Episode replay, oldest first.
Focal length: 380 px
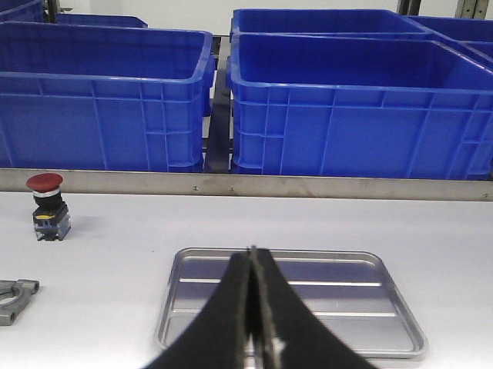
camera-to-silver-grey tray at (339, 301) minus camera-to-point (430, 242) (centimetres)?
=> -11.0
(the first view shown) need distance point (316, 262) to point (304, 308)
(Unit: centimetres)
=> 37.7
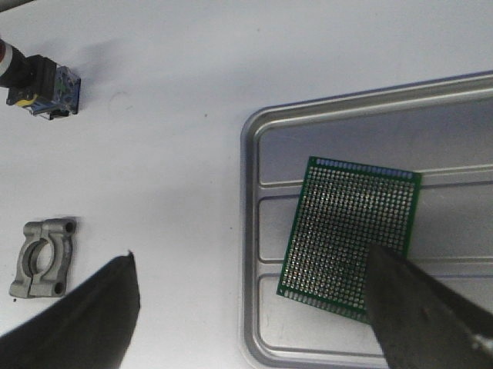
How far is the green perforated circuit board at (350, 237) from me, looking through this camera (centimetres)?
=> 20.3
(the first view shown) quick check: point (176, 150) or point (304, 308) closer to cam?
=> point (304, 308)
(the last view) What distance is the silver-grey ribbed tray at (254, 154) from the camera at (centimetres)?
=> 23.6
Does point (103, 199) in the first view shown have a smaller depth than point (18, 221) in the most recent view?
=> Nope.
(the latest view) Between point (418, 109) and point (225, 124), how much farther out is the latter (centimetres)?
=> 4.3
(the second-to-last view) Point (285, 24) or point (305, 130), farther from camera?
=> point (285, 24)
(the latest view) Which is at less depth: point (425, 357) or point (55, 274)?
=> point (425, 357)
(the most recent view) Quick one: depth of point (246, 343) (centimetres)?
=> 20.9
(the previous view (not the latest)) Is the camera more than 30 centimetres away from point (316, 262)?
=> Yep.
